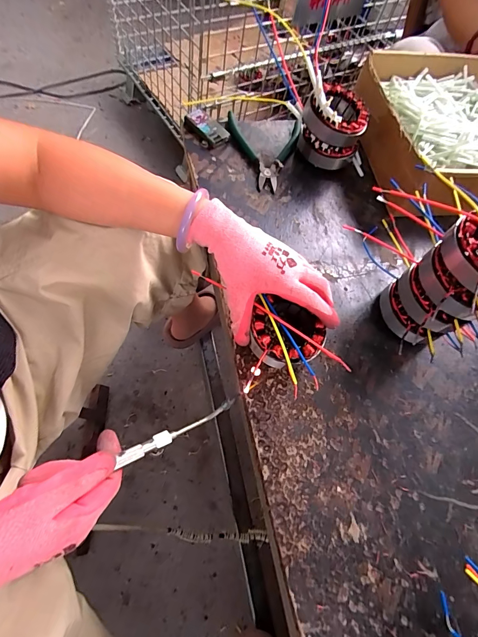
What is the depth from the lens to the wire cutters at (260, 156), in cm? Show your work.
Edges: (273, 120), (273, 194)
Physical span across the line of sight: about 11.1 cm
Apparent span = 194 - 120 = 74 px
Focal length: about 340 px
Distance from the camera = focal length * physical span / apparent span = 340 * 11.1 / 74 = 51.0 cm
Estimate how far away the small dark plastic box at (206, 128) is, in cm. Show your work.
Edges: (187, 113), (225, 143)
Physical span across the line of sight: about 7.3 cm
Apparent span = sqrt((225 - 187)^2 + (143 - 113)^2) = 48 px
Distance from the camera = focal length * physical span / apparent span = 340 * 7.3 / 48 = 51.7 cm
